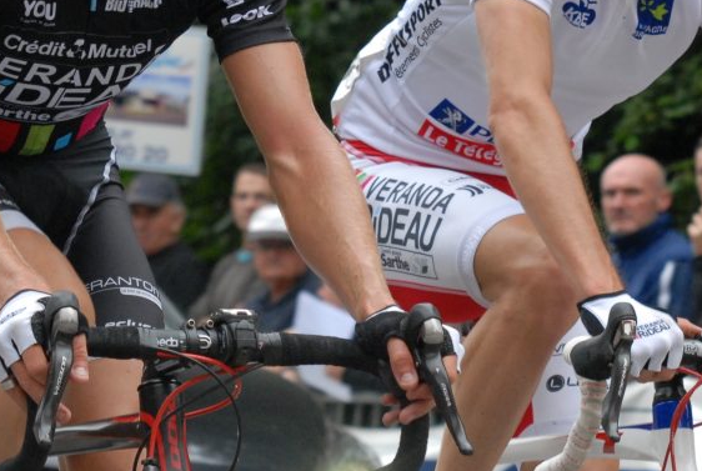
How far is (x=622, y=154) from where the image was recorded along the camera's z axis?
28107 mm

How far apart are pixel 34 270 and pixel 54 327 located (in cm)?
116

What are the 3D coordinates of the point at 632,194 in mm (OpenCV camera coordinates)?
(1076, -157, 18025)

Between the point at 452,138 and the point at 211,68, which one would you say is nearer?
the point at 452,138

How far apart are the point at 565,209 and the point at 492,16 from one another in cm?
76

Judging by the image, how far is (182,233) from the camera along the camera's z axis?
32413 millimetres

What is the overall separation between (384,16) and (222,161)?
5.45 feet

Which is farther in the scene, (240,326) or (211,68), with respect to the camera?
(211,68)

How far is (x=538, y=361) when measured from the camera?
31.1 ft

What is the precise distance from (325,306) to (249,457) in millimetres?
5652

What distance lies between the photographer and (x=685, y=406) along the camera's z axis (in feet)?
29.8

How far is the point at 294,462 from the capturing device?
14.5 m

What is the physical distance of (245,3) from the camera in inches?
368

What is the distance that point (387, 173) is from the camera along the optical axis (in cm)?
1043

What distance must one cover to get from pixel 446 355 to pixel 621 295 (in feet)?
1.83

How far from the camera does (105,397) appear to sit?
365 inches

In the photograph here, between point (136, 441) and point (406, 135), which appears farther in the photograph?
point (406, 135)

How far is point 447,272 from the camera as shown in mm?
9819

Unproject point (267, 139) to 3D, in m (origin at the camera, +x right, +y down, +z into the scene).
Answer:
(-0.16, -0.19, 9.19)

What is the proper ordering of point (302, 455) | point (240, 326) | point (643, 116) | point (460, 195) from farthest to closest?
point (643, 116)
point (302, 455)
point (460, 195)
point (240, 326)

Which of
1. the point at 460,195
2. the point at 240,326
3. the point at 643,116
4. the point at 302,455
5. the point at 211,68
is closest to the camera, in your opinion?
the point at 240,326

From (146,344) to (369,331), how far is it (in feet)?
1.23

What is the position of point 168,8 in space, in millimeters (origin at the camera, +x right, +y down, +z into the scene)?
(-364, -452, 9392)
